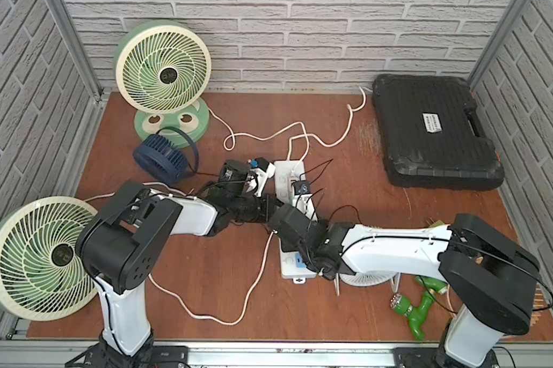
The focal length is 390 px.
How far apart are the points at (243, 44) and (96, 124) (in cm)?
50.0
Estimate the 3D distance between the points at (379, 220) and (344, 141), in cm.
25.0
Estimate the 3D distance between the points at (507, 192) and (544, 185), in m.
0.146
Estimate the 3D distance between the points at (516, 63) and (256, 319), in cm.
92.4
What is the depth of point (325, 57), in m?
1.167
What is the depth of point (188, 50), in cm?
93.6
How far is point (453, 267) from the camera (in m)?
0.466
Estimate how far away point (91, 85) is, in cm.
121.4
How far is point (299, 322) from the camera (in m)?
0.813
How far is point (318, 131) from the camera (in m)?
1.132
